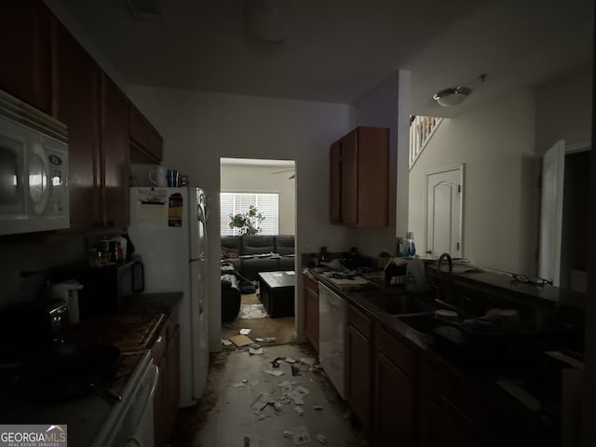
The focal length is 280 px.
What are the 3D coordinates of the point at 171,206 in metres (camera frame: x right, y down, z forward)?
(-0.94, -0.13, 2.12)

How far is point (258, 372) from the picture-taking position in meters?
2.64

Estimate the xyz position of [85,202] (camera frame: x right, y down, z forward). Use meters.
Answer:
(-1.03, -0.10, 1.38)

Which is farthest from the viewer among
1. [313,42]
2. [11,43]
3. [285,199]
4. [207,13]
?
[285,199]

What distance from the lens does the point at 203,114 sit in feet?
9.84

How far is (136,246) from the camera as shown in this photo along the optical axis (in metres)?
2.12

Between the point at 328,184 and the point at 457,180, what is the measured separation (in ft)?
5.79

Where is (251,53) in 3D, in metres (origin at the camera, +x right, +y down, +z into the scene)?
(-0.36, -1.35, 2.25)

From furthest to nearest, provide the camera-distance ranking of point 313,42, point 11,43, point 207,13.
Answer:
point 313,42, point 207,13, point 11,43

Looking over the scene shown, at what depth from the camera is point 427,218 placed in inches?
167

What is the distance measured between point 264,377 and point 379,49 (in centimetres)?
291

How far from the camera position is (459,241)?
367 centimetres

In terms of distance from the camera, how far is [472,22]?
1.86m

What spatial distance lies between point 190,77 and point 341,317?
2.52m

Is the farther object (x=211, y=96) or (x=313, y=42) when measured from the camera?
(x=211, y=96)

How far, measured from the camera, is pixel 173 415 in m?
1.88

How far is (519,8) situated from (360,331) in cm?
221

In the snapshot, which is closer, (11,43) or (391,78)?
(11,43)

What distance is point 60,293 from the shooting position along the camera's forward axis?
1425 millimetres

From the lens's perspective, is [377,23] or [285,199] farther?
[285,199]

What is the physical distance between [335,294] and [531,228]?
91.0 inches

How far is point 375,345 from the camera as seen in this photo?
1688 millimetres

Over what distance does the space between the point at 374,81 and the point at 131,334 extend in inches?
111
